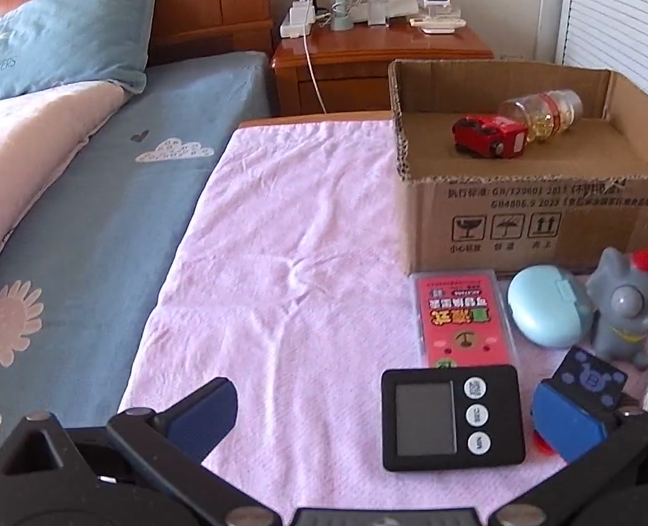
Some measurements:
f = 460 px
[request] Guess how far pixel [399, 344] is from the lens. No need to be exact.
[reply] 26 cm.
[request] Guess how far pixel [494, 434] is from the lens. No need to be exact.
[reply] 20 cm.
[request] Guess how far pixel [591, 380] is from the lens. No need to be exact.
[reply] 19 cm.
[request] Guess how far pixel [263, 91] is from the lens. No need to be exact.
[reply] 93 cm.
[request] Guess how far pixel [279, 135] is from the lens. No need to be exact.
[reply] 48 cm.
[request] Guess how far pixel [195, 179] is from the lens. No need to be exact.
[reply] 61 cm.
